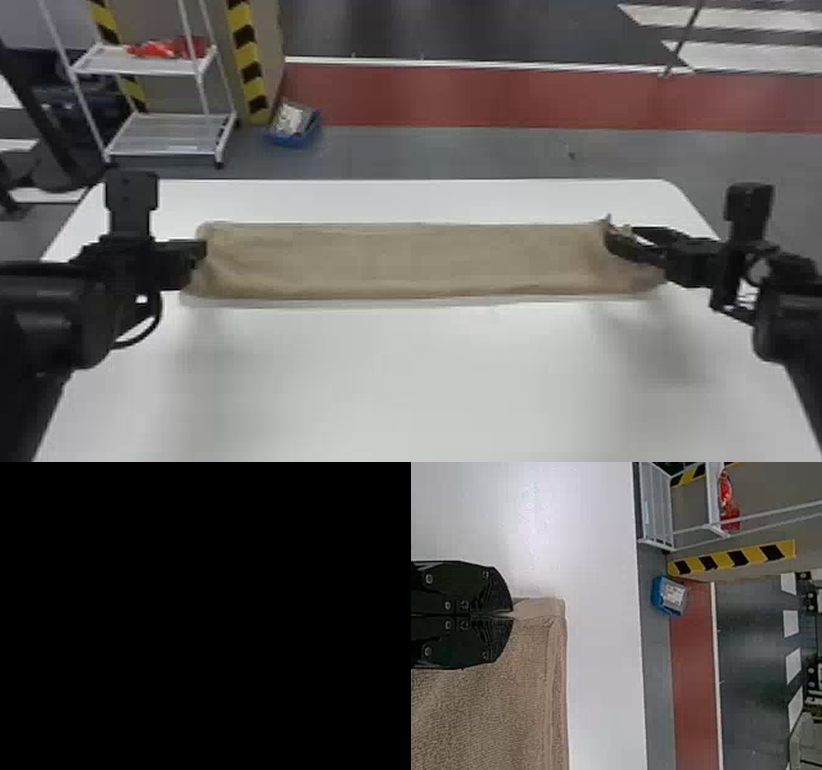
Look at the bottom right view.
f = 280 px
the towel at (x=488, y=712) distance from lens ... 21 cm
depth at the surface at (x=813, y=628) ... 931 cm
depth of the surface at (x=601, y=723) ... 30 cm
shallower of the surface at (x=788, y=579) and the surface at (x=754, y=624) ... the surface at (x=754, y=624)
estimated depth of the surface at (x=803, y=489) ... 154 cm
